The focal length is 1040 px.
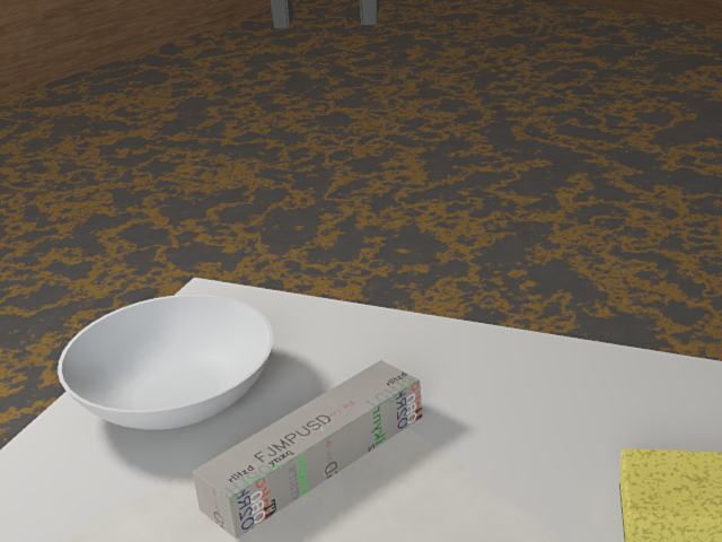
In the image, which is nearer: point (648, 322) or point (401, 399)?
point (401, 399)

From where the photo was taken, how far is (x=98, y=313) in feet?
7.982

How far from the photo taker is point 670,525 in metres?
0.678

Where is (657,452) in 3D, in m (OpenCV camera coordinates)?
(0.208, 0.127, 0.733)

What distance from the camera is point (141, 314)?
3.100ft

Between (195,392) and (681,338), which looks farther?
(681,338)

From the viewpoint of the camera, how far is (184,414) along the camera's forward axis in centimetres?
80.7

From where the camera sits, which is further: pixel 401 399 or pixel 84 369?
pixel 84 369

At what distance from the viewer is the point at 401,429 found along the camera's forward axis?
830mm

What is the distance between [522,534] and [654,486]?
95 millimetres

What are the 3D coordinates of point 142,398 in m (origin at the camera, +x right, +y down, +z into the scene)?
(-0.187, 0.109, 0.893)

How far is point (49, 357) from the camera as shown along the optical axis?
7.477ft

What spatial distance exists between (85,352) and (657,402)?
48.2 centimetres

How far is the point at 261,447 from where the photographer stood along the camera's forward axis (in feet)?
2.511

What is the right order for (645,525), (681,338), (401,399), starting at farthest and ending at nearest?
(681,338) > (401,399) > (645,525)

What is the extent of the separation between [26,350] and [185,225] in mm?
647

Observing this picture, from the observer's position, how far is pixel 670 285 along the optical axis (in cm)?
235.0

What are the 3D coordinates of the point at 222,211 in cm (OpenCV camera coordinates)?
(-38.1, -16.3, 287.7)

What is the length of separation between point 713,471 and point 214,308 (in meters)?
0.452

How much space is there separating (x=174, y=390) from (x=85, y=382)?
0.245ft

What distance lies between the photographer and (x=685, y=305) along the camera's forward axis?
2.269m

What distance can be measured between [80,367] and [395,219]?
74.92 inches

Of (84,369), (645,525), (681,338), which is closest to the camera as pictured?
(645,525)
